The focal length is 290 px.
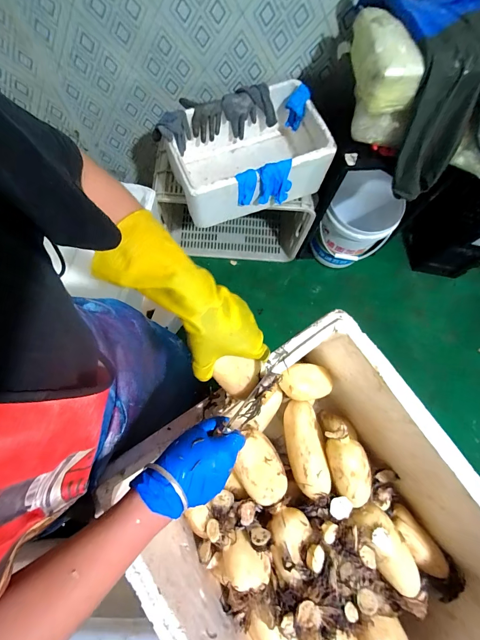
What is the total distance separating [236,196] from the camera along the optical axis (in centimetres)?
88.2

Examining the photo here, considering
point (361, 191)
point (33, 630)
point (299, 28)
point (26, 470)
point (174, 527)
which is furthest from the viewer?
point (361, 191)

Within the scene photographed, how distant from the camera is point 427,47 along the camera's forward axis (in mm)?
686

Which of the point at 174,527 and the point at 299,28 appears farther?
the point at 299,28

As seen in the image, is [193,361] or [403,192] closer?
[193,361]

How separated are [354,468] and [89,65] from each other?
4.040 ft

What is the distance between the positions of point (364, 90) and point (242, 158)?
43.3cm

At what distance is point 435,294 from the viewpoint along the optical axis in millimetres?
1289

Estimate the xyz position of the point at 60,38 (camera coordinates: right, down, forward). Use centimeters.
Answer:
(-47.7, -74.3, 80.4)

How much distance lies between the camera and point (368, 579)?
45.3cm

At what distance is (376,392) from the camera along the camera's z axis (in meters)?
0.442

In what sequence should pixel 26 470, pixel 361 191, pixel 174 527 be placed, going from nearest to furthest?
pixel 26 470 → pixel 174 527 → pixel 361 191

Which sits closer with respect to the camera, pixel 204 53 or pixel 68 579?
pixel 68 579

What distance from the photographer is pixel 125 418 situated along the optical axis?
0.374 metres

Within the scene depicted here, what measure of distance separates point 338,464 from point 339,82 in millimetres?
1036

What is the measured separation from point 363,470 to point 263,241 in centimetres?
108.6

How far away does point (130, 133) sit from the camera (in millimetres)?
1070

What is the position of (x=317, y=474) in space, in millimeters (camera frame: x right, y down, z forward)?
(134, 269, 493)

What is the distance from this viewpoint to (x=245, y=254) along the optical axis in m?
1.347

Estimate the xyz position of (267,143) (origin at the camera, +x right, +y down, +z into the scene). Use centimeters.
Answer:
(9.7, -61.1, 104.6)

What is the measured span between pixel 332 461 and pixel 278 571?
0.620 feet

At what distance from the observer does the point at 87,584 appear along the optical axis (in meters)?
0.237

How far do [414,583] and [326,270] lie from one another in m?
1.123
